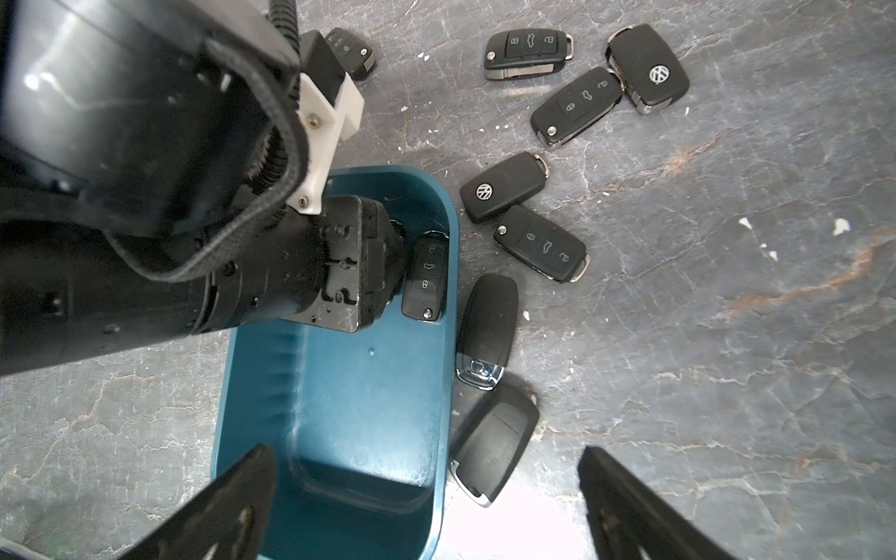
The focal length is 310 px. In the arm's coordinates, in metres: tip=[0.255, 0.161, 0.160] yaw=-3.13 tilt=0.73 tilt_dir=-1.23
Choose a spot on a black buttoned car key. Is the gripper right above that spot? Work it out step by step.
Black buttoned car key: pixel (524, 53)
Spot straight below the gripper: (486, 400)
Gap right in the image: about 0.039 m
Gap up in the image: about 0.253 m
Image right, in the arm's axes = (cos(yaw), sin(yaw)) = (cos(-3.13), sin(-3.13)) = (-1.000, -0.012)
Image up, in the arm's axes = (-sin(yaw), cos(yaw)) = (0.012, -1.000)
Move = gap right * image right + gap up * image up = 0.039 * (-1.000, -0.012) + 0.253 * (0.012, -1.000) = (-0.036, -0.253) m
Goal = tip + move = (0.255, 0.161) + (-0.036, -0.253) = (0.219, -0.092) m
Length of the move = sqrt((-0.036)^2 + (-0.253)^2) = 0.256 m
Lined up (within 0.02 m)? 0.256 >= 0.02, so no
